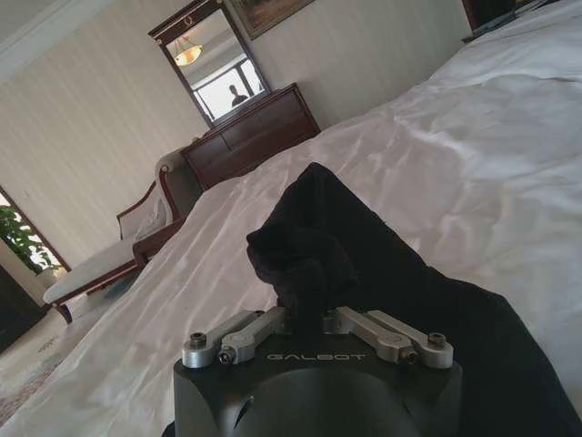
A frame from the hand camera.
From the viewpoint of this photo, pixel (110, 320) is 28.9in away.
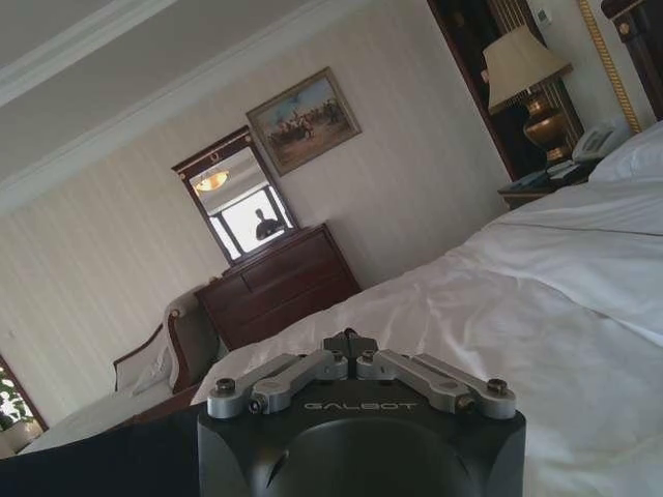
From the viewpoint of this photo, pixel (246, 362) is 58.6in away.
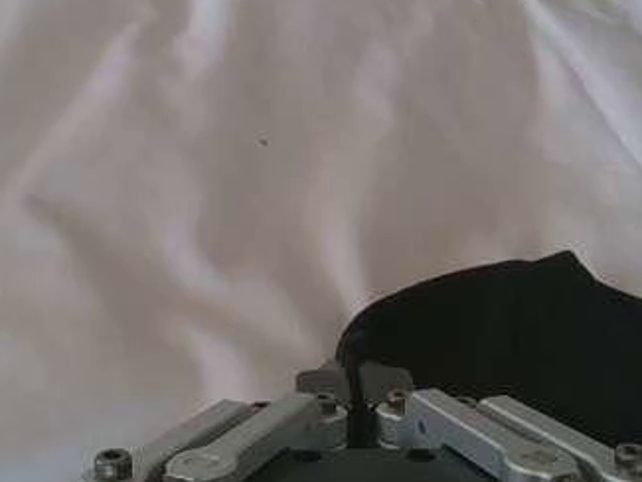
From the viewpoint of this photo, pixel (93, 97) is 12.1in away.
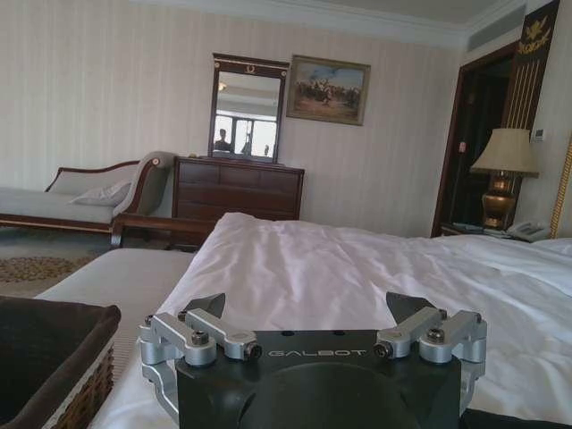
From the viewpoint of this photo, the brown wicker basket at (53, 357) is 20.8in away.
